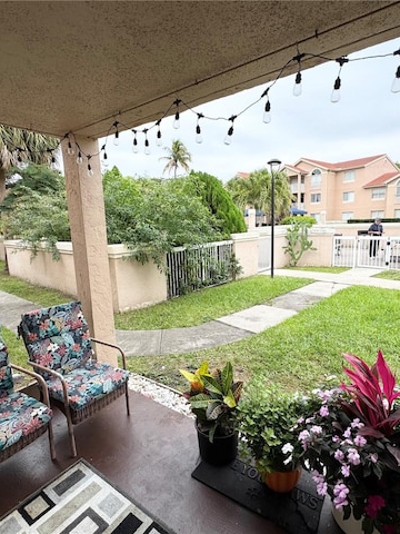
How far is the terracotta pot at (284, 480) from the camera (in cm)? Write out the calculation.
Opposite edges: (262, 479), (300, 476)
Actual size ≈ 21.5 cm
Size in pixels = sqrt((300 - 262)^2 + (479 - 476)^2) = 38 px
Focal length ≈ 290 px
Distance from the camera = focal length * actual size / size in pixels = 290 * 21.5 / 38 = 164.1 cm
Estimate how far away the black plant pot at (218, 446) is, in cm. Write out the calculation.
Opposite edges: (198, 447), (237, 447)
Actual size ≈ 25.5 cm
Size in pixels = 237 - 198 = 39 px
Distance from the camera = focal length * actual size / size in pixels = 290 * 25.5 / 39 = 189.6 cm
